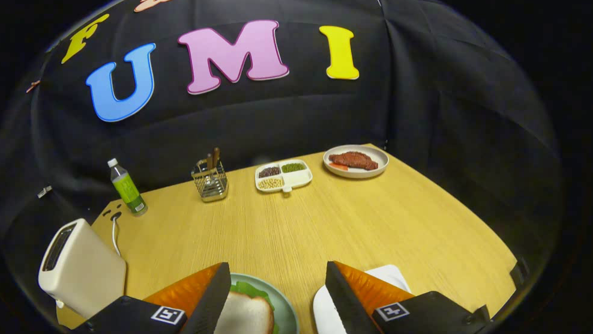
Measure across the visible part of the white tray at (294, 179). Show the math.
Real span ~ 15.7 cm
Edges: (254, 182), (310, 171)
Apparent span = sqrt((310 - 254)**2 + (182 - 171)**2) = 57 px
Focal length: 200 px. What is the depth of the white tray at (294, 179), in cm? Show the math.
Distance = focal length * real span / apparent span = 200 * 15.7 / 57 = 55.1 cm
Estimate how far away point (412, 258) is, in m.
0.246
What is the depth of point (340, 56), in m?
0.541
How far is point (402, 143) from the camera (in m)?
0.779
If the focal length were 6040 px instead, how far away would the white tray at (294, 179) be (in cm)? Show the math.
Distance = focal length * real span / apparent span = 6040 * 15.7 / 57 = 1663.6 cm
